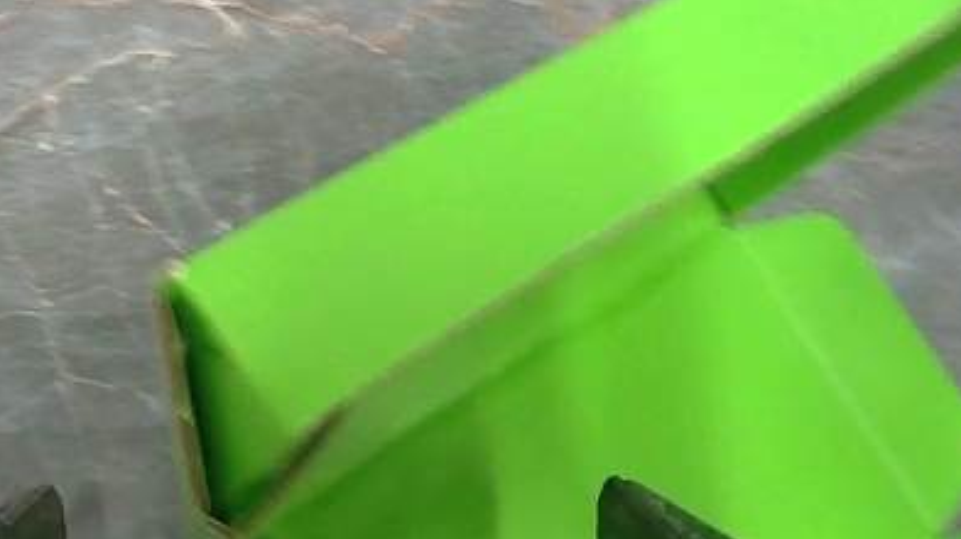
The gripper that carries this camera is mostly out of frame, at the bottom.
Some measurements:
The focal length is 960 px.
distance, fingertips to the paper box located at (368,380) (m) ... 0.060
